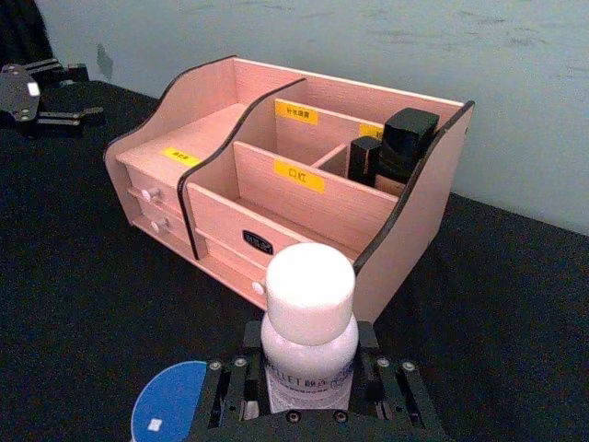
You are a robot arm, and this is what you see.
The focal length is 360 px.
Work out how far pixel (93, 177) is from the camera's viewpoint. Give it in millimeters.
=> About 484 millimeters.
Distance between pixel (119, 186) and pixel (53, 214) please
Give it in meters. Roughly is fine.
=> About 0.12 meters.
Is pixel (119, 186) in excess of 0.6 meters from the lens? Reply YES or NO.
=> NO.
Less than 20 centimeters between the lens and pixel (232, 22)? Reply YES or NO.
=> NO.
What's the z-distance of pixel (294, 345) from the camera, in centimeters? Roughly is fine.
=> About 13 centimeters.
